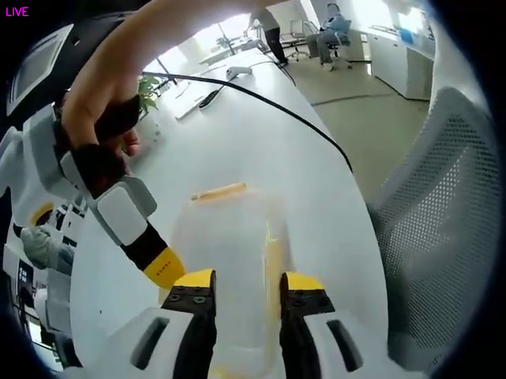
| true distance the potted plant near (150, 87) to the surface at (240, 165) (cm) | 47.8 |
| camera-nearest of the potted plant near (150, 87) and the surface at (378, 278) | surface at (378, 278) |
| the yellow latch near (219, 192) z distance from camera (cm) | 26.3 |
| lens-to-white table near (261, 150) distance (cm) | 28.4 |
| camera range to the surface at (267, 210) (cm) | 22.0 |
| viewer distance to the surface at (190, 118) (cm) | 51.9 |
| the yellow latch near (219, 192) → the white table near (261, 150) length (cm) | 10.2 |
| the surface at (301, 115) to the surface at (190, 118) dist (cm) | 40.1 |
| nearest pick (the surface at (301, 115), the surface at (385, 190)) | surface at (385, 190) |
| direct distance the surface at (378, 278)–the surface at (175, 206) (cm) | 33.6 |
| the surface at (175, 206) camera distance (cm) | 29.6 |
